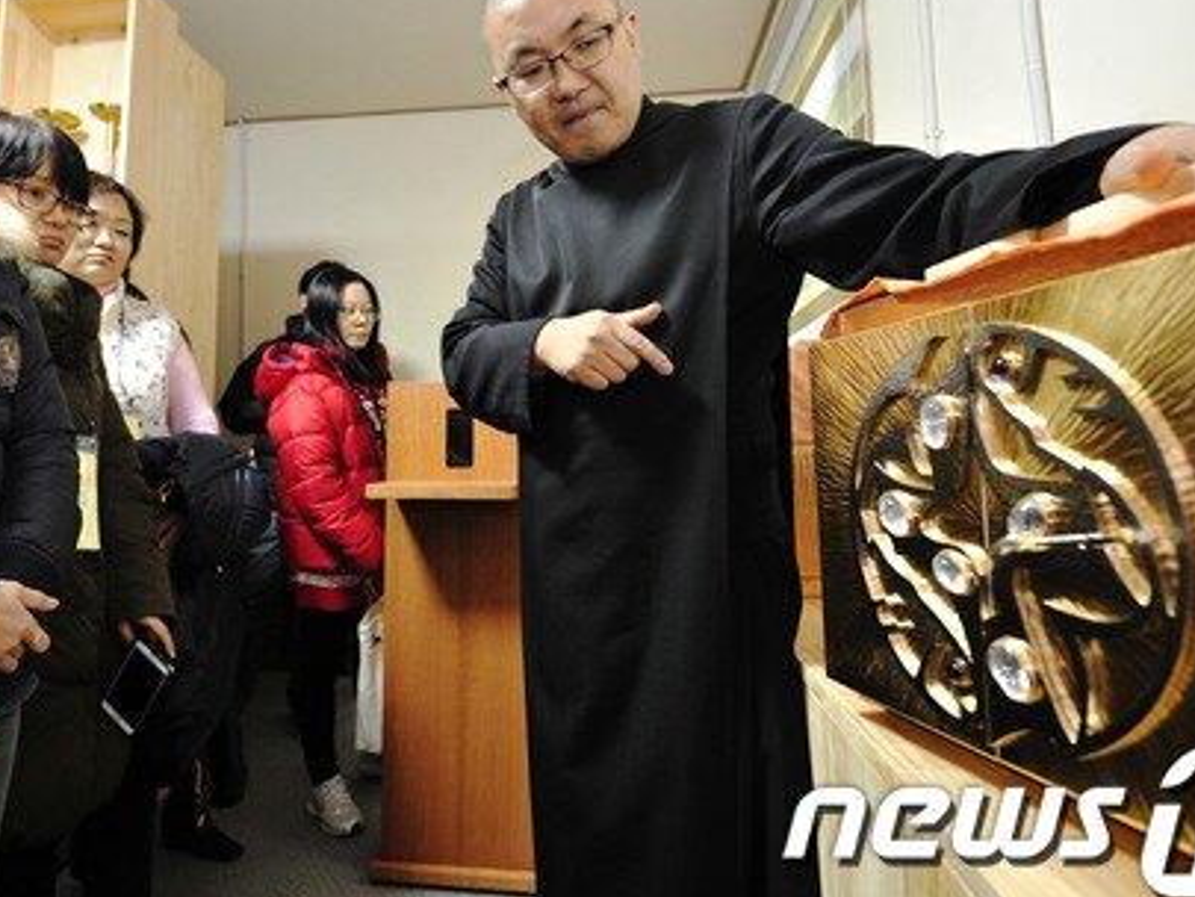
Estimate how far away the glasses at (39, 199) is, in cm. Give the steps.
Edges: (1, 187), (87, 210)
True size ~ 14.8 cm
Apparent size = sqrt((87 - 1)**2 + (210 - 187)**2) = 89 px
Focal length ~ 730 px
Distance from the camera = focal length * true size / apparent size = 730 * 14.8 / 89 = 121.4 cm
